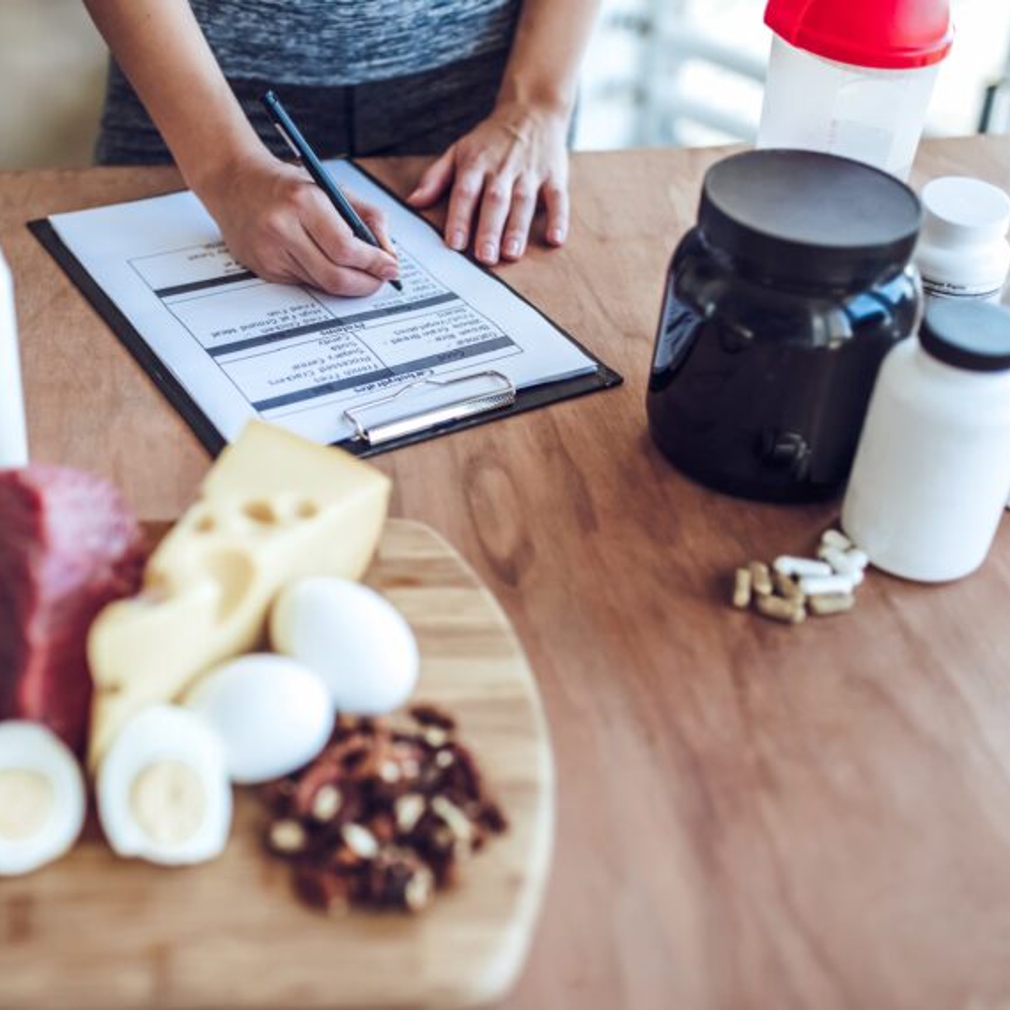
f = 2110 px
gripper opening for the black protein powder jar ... 111mm
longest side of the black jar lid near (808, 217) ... 104mm
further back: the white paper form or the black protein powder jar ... the white paper form
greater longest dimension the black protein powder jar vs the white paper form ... the white paper form
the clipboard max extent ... 329mm
